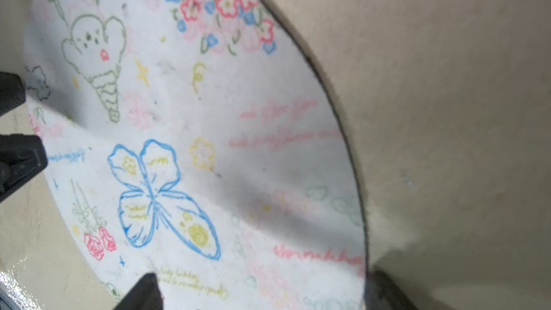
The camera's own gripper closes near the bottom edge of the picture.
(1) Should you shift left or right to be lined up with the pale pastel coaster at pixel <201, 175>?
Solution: left
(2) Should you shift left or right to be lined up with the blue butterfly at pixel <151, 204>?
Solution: left
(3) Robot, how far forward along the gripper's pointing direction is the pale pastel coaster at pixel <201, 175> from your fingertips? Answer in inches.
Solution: 1.4
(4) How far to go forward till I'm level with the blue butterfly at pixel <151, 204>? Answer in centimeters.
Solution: 4.6
